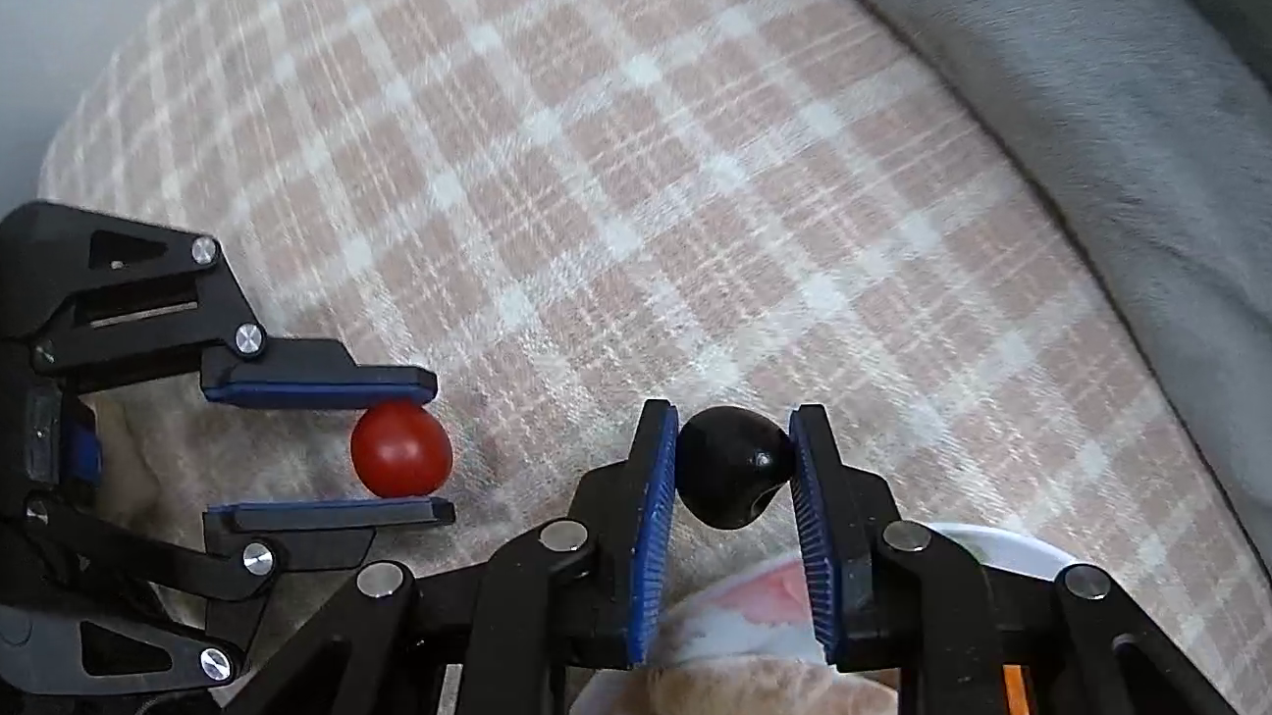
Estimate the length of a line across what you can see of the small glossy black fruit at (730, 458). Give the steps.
Actual size ≈ 2.6 cm
Endpoints: (689, 510), (765, 416)
Size in pixels = √((765 − 689)² + (510 − 416)²) = 121 px
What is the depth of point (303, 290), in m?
0.171
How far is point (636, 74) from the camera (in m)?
0.197
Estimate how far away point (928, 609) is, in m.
0.063
